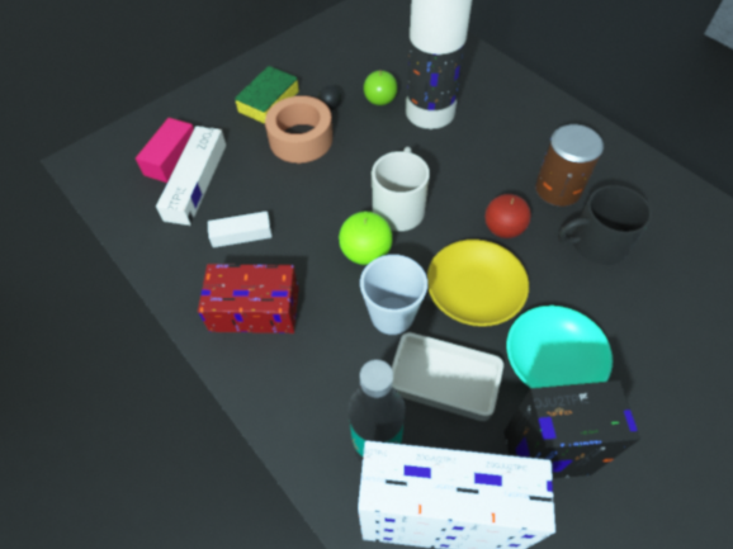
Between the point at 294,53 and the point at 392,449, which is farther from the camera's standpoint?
the point at 294,53

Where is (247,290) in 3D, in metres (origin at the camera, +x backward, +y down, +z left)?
(-0.773, 0.022, 0.161)

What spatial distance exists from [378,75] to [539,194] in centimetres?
35.1

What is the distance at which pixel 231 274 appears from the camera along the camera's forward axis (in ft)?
2.585

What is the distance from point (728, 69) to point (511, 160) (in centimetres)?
194.0

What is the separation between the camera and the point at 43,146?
2189 millimetres

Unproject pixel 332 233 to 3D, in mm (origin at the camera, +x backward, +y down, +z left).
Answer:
(-899, -64, 53)

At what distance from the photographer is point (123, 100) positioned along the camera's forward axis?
2317mm

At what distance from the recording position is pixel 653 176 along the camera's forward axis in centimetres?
94.9

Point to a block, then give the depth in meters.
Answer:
(239, 230), 0.875 meters

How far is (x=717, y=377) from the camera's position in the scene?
765 millimetres

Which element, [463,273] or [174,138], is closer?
[463,273]

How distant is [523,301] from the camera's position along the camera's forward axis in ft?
2.625

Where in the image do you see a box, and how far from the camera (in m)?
[249,298], 0.767 m

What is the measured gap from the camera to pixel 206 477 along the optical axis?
1.528m

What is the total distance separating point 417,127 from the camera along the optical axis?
1.019m

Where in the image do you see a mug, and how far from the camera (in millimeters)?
(400, 179), 917 millimeters

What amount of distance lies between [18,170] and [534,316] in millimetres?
2083

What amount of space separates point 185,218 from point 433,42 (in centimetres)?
46.9

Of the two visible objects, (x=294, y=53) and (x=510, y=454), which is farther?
(x=294, y=53)
